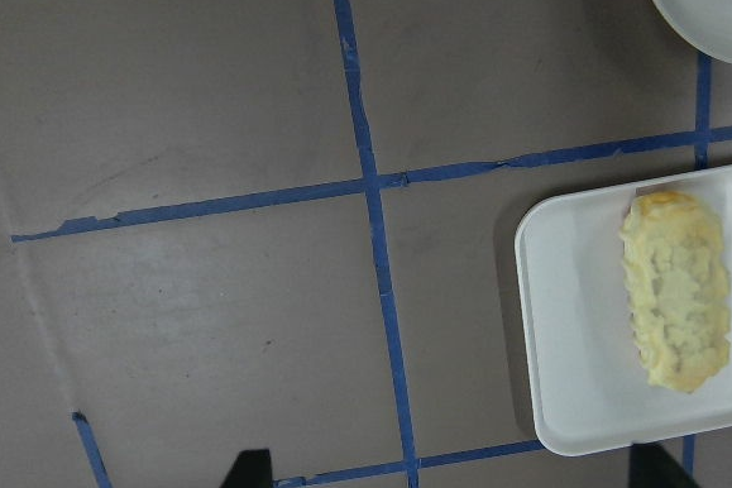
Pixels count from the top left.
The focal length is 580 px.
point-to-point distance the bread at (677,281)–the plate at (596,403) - 13 cm
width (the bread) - 7 cm
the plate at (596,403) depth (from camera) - 48 cm
